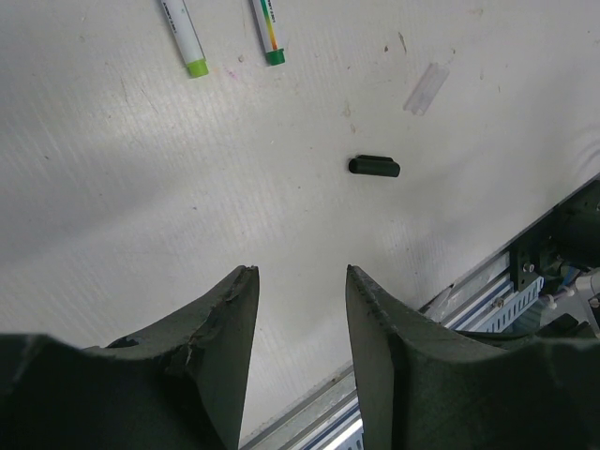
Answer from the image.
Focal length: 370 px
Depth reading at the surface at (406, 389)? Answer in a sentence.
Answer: The distance between the lens and the surface at (406, 389) is 2.4 in.
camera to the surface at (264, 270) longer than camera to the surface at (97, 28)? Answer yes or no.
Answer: Yes
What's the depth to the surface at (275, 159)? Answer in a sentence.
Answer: Judging by eye, the surface at (275, 159) is 9.2 in from the camera.
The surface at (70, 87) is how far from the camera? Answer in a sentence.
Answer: The surface at (70, 87) has a depth from the camera of 6.7 in.
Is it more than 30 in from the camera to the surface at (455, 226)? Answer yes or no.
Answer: No
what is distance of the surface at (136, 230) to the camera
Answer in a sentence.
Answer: The range from the camera to the surface at (136, 230) is 8.0 in.
